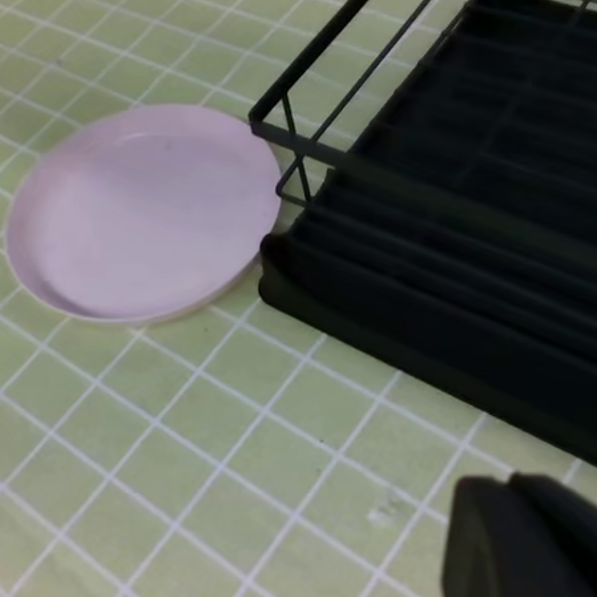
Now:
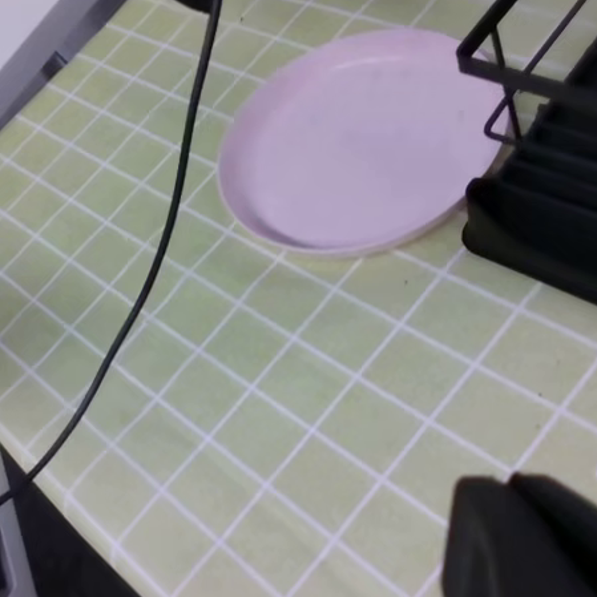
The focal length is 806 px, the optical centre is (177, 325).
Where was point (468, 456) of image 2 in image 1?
[256, 501]
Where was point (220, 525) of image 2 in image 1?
[8, 579]
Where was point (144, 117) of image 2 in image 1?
out of view
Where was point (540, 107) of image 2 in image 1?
[328, 171]
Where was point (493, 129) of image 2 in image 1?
[284, 190]
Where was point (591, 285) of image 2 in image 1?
[367, 338]
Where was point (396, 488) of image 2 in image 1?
[188, 534]
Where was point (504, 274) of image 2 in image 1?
[293, 325]
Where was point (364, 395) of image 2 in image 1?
[162, 441]
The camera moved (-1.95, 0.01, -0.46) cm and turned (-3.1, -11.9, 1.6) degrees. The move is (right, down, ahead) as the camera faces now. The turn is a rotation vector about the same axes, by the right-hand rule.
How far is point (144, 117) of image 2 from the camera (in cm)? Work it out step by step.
In image 1: out of view, so can't triangulate
Depth ~ 68.2 cm
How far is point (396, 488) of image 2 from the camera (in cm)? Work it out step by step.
In image 1: (188, 534)
Lens distortion: small
Without the rotation = (188, 534) rotated by (3.1, 11.9, -1.6) degrees = (363, 490)
Parallax in x = 363 - 396 = -33 px
Pixels from centre = 363 - 177 = 186 px
Depth = (focal length * move right - pixels from centre * move ahead) / parallax = (806 * (-1.95) - 186 * (-0.46)) / (-33) = (-1571.7 - (-85.56)) / (-33) = -1486.14 / (-33) = 45.0 cm
